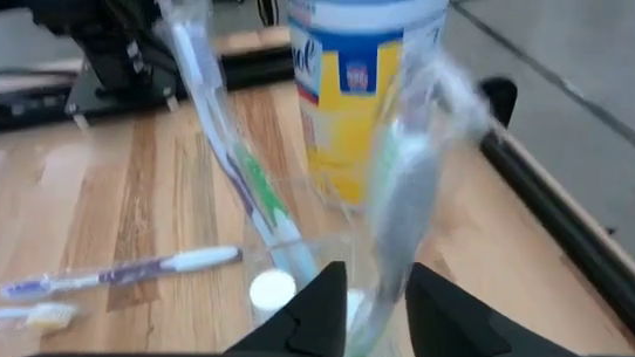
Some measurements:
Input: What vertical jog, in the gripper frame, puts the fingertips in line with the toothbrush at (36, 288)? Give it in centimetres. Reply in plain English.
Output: Around 10.5 cm down, I think.
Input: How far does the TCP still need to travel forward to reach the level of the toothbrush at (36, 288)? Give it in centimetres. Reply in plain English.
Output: About 16.0 cm along the axis.
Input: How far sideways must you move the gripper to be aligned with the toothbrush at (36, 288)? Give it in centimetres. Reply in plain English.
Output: That's 24.8 cm left.
